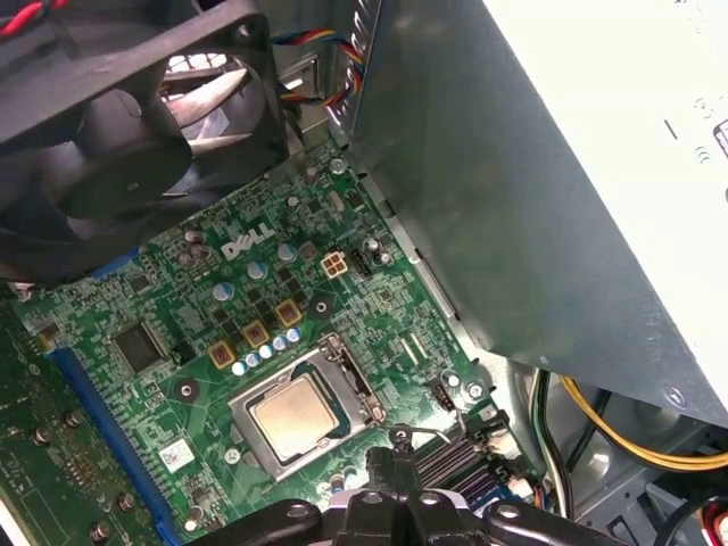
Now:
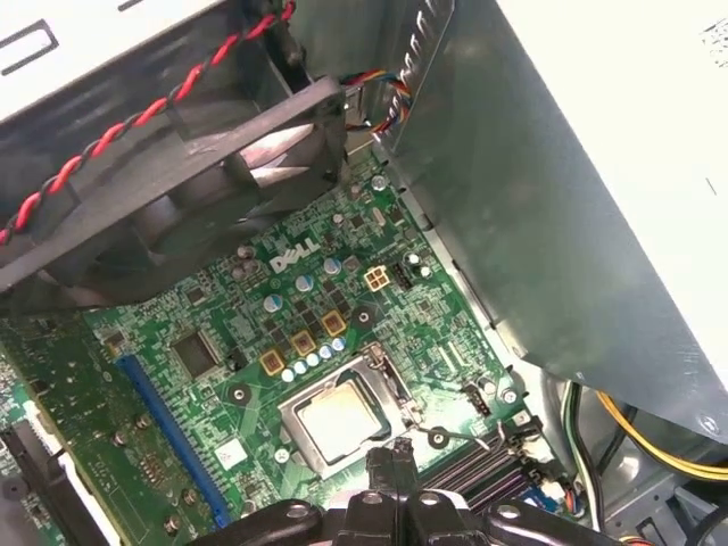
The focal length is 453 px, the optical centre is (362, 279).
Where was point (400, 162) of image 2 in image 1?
[361, 146]
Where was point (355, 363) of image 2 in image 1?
[311, 355]
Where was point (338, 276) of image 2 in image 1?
[294, 264]
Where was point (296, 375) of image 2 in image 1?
[248, 369]
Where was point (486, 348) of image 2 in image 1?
[450, 340]
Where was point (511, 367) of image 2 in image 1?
[477, 361]
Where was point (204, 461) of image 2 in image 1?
[146, 463]
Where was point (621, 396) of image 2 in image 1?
[585, 377]
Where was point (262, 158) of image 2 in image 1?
[192, 115]
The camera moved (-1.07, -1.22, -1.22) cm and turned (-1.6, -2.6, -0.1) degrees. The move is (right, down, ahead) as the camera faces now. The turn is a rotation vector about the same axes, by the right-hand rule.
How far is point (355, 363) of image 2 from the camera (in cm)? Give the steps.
Same point in image 1: (311, 355)
Lens distortion: small
Corrected for the turn = (311, 355) rotated by (1.6, 2.6, 0.1) degrees = (332, 342)
Parallax in x = 332 - 355 = -23 px
Pixels from centre = 332 - 362 = -30 px
Depth = (focal length × move right - pixels from centre × move ahead) / parallax = (453 × (-1.07) - (-30) × (-1.22)) / (-23) = (-484.71 - 36.6) / (-23) = -521.31 / (-23) = 22.7 cm
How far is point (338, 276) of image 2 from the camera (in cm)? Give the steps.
Same point in image 1: (294, 264)
Lens distortion: small
Corrected for the turn = (294, 264) rotated by (1.6, 2.6, 0.1) degrees = (315, 251)
Parallax in y = 251 - 276 = -25 px
Pixels from centre = 251 - 279 = -28 px
Depth = (focal length × move down - pixels from centre × move ahead) / parallax = (453 × (-1.22) - (-28) × (-1.22)) / (-25) = (-552.66 - 34.16) / (-25) = -586.82 / (-25) = 23.5 cm
